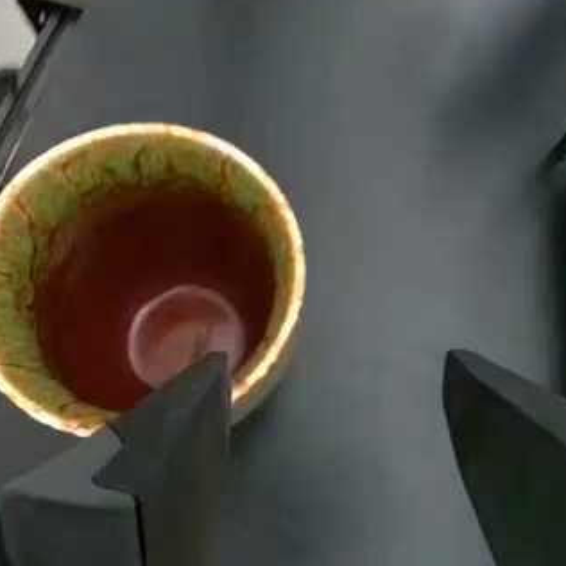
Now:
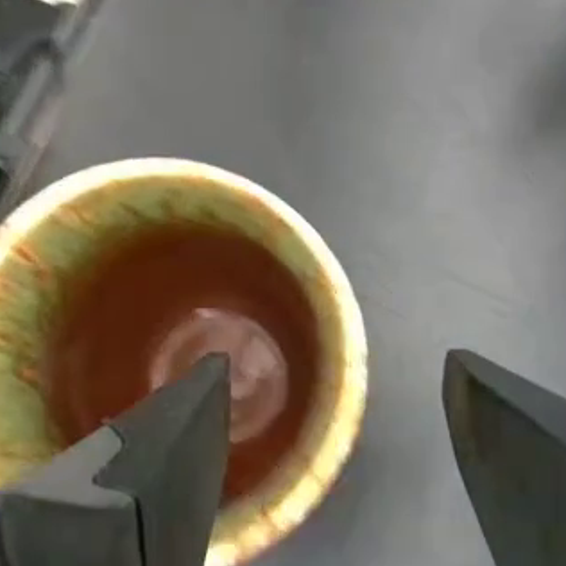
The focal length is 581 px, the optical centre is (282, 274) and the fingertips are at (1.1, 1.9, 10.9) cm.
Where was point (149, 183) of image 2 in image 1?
[125, 140]
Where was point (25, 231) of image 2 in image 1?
[23, 184]
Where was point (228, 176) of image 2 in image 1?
[191, 131]
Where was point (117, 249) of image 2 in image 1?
[94, 208]
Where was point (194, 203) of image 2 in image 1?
[160, 158]
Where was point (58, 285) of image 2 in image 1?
[46, 239]
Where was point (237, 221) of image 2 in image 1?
[196, 172]
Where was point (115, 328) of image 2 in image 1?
[90, 295]
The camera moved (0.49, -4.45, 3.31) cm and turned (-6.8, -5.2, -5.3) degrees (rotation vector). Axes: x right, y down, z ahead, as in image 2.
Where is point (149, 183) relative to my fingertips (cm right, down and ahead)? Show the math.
Match in image 1: (125, 140)
Lens distortion: small
Without the rotation = (125, 140) rotated by (6.8, 5.2, 5.3) degrees = (192, 56)
Disparity in y = 56 - 183 = -127 px
Pixels from centre = 56 - 274 = -218 px
Depth = (focal length * move down - pixels from centre * move ahead) / disparity = (581 * (-4.45) - (-218) * 3.31) / (-127) = (-2585.45 - (-721.58)) / (-127) = -1863.87 / (-127) = 14.7 cm
Right of the camera = (x - centre x) * depth / focal length = (149 - 282) * 14.7 / 581 = -3.4 cm
Down from the camera = (y - centre y) * depth / focal length = (183 - 274) * 14.7 / 581 = -2.3 cm
Offset = (right, down, depth) - fingertips = (-3.4, -2.3, 14.7) - (1.1, 1.9, 10.9) = (-4.5, -4.2, 3.8) cm
Between the fingers? no
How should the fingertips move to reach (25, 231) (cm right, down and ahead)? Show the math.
Match in image 1: (23, 184)
Lens distortion: small
Without the rotation = (23, 184) rotated by (6.8, 5.2, 5.3) degrees = (90, 95)
Disparity in y = 95 - 231 = -136 px
Pixels from centre = 95 - 274 = -179 px
Depth = (focal length * move down - pixels from centre * move ahead) / disparity = (581 * (-4.45) - (-179) * 3.31) / (-136) = (-2585.45 - (-592.49)) / (-136) = -1992.96 / (-136) = 14.7 cm
Right of the camera = (x - centre x) * depth / focal length = (25 - 282) * 14.7 / 581 = -6.5 cm
Down from the camera = (y - centre y) * depth / focal length = (231 - 274) * 14.7 / 581 = -1.1 cm
Offset = (right, down, depth) - fingertips = (-6.5, -1.1, 14.7) - (1.1, 1.9, 10.9) = (-7.6, -3.0, 3.8) cm
Between the fingers? no
